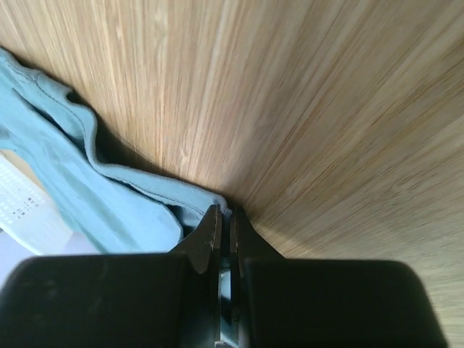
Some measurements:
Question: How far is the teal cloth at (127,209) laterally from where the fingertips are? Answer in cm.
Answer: left 8.7 cm

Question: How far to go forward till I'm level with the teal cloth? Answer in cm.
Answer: 4.8 cm

